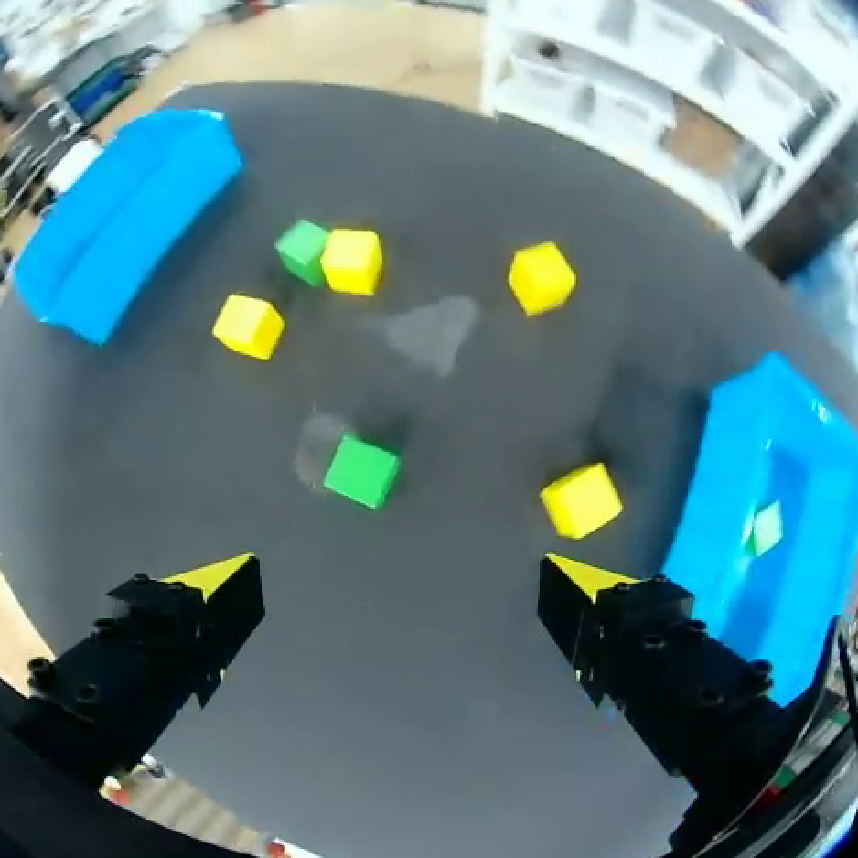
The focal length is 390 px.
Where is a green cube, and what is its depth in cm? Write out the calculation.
Location: (363, 471)
Edge pixels: (333, 459), (389, 484)
Size in pixels = sqrt((389 - 333)^2 + (484 - 459)^2) = 61 px
Real size: about 3.2 cm
Distance = focal length * real size / size in pixels = 390 * 3.2 / 61 = 20.5 cm
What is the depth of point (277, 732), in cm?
19.1
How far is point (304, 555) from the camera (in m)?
0.215
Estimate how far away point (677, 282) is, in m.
0.240
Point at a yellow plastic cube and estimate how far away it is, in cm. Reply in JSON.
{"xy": [352, 260], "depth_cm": 22.3}
